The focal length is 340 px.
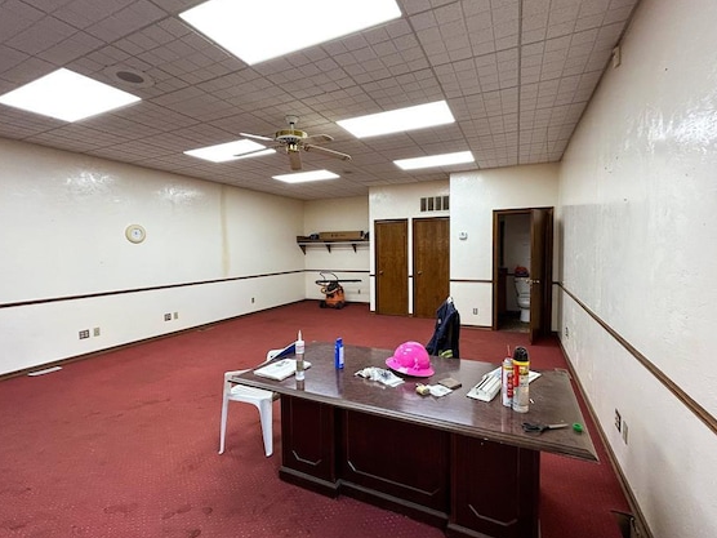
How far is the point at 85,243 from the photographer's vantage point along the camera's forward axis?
4.69 metres

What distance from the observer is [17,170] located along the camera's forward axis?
405cm

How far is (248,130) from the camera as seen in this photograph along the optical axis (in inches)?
148

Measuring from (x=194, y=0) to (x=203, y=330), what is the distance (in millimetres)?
5385

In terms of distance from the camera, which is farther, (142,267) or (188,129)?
(142,267)

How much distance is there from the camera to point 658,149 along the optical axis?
153 cm

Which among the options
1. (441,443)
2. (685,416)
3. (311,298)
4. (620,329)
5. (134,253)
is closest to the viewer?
(685,416)

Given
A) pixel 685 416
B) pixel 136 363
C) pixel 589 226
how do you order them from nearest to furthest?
pixel 685 416, pixel 589 226, pixel 136 363

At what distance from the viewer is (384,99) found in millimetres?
2997

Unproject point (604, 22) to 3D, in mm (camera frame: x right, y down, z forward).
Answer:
(1429, -1430, 1943)

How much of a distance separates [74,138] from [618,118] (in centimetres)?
524

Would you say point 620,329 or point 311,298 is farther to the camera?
point 311,298

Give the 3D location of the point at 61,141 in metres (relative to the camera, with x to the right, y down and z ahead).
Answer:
(-3.44, -1.48, 4.05)

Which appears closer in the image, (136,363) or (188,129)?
(188,129)

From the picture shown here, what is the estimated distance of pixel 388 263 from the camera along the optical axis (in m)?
7.24

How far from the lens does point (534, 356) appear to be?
428cm

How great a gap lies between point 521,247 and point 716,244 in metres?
6.01

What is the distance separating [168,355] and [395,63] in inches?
179

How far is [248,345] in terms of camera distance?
5204mm

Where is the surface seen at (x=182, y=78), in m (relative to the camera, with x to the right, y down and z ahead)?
(-1.32, -1.44, 2.60)

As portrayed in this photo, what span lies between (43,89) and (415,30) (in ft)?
9.84

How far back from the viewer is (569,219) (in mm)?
4165

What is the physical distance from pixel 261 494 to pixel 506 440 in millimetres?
1520
